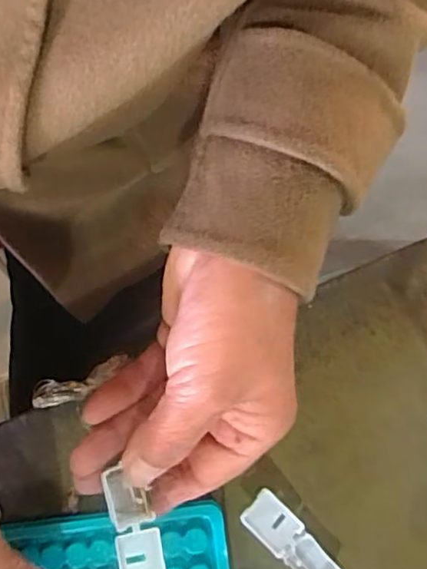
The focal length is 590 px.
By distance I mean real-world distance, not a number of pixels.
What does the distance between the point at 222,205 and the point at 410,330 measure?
142 millimetres

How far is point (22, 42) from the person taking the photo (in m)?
0.203

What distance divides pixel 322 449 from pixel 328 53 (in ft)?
0.640

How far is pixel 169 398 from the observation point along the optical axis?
245mm

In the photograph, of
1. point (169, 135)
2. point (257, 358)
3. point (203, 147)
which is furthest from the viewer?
point (169, 135)

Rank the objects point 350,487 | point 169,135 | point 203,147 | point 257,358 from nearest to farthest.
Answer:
point 257,358 < point 203,147 < point 350,487 < point 169,135

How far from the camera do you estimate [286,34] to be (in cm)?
24.4

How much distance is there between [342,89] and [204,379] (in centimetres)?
13.2

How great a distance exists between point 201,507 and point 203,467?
1.59 inches

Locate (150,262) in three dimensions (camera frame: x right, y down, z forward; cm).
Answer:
(-4.7, -1.7, 43.9)

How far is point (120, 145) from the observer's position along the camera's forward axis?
350 millimetres

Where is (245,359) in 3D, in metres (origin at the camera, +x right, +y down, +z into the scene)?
(0.011, 0.028, 0.236)

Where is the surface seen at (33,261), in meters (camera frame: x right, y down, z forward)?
(-0.120, -0.015, 0.380)

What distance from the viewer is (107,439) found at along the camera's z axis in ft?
0.883

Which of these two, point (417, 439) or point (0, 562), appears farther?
point (417, 439)

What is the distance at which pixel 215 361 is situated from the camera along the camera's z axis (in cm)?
23.5

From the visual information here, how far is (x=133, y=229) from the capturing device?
427 millimetres

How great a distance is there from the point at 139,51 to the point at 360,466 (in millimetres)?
234

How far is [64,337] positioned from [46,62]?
30.8cm

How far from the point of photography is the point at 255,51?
25.1 centimetres

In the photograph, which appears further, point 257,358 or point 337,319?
point 337,319

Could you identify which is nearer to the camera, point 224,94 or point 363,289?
point 224,94

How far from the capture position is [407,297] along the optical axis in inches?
13.02
